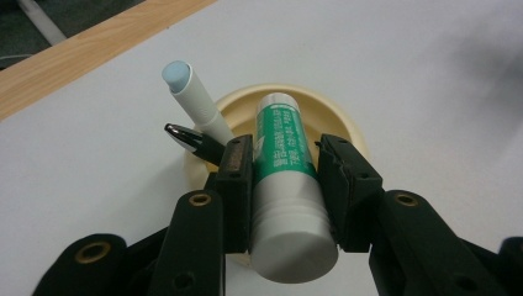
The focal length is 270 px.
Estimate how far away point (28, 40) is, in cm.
121.0
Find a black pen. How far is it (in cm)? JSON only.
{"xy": [195, 141], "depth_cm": 12.1}
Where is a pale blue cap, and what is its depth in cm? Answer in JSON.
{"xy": [177, 70], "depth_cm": 9.9}
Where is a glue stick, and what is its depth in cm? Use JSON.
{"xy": [292, 246], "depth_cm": 7.4}
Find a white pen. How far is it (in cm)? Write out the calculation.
Position in the image: (189, 94)
Edges: (186, 111), (208, 97)
Size in pixels = sqrt((208 - 186)**2 + (111 - 97)**2) = 26 px
Actual size ~ 1.1 cm
Distance from the camera = focal length * actual size / size in pixels = 270 * 1.1 / 26 = 11.4 cm
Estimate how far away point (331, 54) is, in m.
0.315
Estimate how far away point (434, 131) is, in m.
0.268
